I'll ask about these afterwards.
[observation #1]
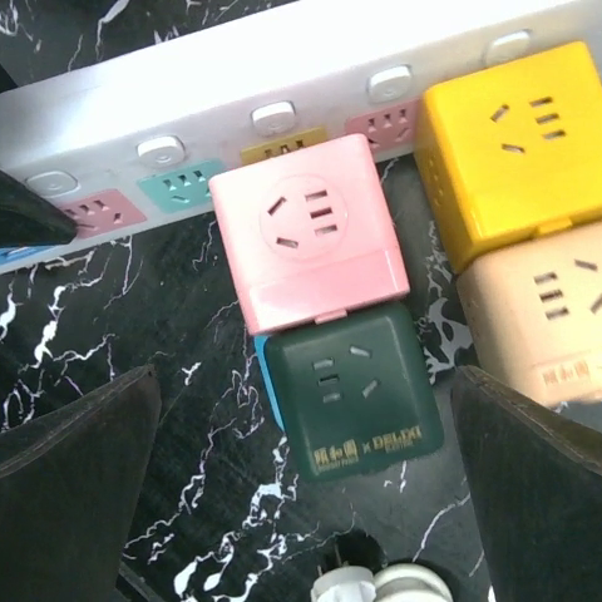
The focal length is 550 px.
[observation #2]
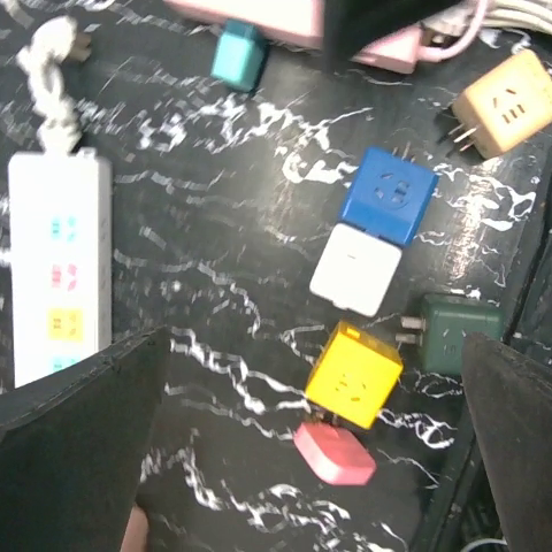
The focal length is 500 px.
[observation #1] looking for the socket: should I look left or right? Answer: Right
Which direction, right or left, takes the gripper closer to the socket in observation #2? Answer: Right
